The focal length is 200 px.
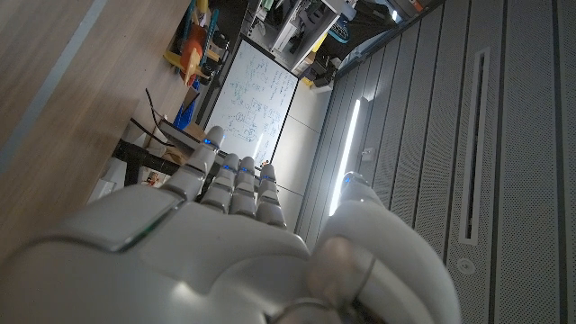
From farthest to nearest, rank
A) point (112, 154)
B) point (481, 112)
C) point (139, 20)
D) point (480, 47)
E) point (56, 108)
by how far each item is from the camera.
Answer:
point (480, 47)
point (481, 112)
point (112, 154)
point (139, 20)
point (56, 108)

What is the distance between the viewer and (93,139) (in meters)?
0.355

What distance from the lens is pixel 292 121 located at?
2624 millimetres

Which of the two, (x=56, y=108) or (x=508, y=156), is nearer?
(x=56, y=108)

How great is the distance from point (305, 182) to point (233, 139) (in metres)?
1.106

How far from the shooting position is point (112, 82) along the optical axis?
34.5 centimetres

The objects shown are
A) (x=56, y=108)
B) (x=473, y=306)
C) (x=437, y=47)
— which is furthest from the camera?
(x=437, y=47)

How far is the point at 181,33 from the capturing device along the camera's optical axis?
672mm

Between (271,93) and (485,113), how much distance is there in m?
1.812

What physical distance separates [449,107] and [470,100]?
0.119 m

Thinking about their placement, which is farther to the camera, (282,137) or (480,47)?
(282,137)

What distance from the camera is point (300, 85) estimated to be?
270.4 cm

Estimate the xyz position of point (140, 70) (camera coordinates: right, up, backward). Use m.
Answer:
(-0.307, 0.191, -0.428)

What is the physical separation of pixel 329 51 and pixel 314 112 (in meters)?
0.703

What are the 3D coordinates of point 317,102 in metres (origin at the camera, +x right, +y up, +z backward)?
(0.472, 0.850, -2.832)

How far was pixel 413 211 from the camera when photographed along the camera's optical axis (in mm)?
1415

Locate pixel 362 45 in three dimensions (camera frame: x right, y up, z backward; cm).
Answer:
(98.2, 140.8, -250.4)

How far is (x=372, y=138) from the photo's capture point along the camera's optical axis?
2.007m

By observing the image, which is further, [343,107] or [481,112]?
[343,107]

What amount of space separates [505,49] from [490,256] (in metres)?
1.207

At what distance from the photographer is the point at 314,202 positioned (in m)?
2.417

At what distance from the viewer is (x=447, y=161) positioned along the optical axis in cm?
133.6

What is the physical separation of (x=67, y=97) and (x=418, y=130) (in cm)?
192.5
